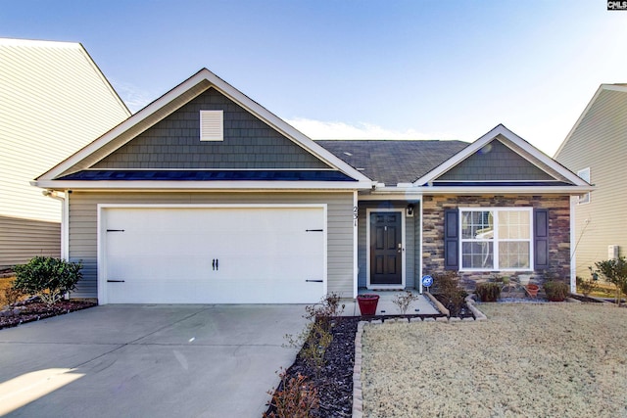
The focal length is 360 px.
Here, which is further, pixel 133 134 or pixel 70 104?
pixel 70 104

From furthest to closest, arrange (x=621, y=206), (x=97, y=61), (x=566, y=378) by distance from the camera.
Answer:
(x=97, y=61) > (x=621, y=206) > (x=566, y=378)

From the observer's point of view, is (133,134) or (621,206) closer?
(133,134)

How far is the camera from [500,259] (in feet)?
28.3

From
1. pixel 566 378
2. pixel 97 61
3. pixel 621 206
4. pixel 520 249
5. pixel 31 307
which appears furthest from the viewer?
pixel 97 61

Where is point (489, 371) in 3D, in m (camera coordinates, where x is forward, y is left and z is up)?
(4.03, -1.98, -1.83)

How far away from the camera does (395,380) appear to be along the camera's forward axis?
149 inches

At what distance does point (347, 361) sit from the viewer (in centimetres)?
437

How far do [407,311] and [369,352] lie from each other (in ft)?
8.00

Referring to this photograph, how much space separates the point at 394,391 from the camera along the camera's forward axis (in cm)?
353

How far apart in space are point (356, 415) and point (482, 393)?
1.37 metres

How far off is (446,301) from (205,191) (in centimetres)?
565

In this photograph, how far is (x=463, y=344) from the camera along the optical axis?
16.3 ft

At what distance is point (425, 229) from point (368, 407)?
5.98 metres

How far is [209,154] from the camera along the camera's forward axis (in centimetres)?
796

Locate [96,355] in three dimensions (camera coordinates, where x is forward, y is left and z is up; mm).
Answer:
(4637, 2811, -1903)

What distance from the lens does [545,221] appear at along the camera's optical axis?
8.60 m

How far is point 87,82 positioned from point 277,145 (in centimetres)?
1097

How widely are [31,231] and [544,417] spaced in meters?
14.3

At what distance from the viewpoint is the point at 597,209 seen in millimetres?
12656

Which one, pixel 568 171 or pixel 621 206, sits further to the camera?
pixel 621 206

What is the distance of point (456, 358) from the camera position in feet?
14.5

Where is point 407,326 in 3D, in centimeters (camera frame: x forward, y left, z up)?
(588, -154, -193)
